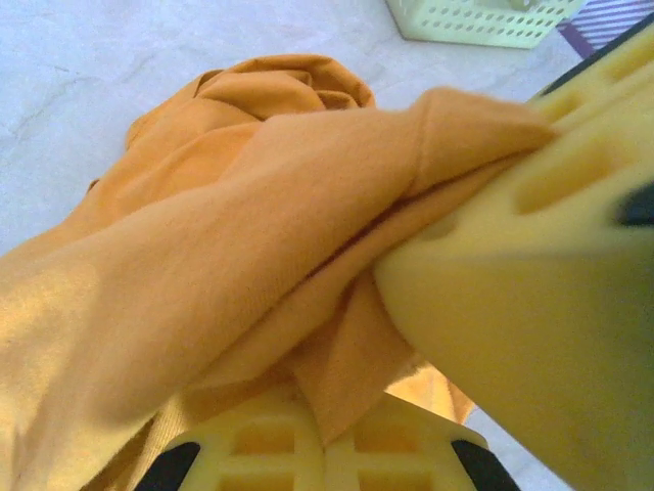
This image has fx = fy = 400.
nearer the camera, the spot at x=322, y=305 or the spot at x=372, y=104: the spot at x=322, y=305
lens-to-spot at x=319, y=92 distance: 30 cm
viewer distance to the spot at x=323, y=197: 7 cm
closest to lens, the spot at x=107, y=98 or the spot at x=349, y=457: the spot at x=349, y=457
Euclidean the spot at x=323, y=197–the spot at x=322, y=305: 2 cm
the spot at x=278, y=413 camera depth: 7 cm
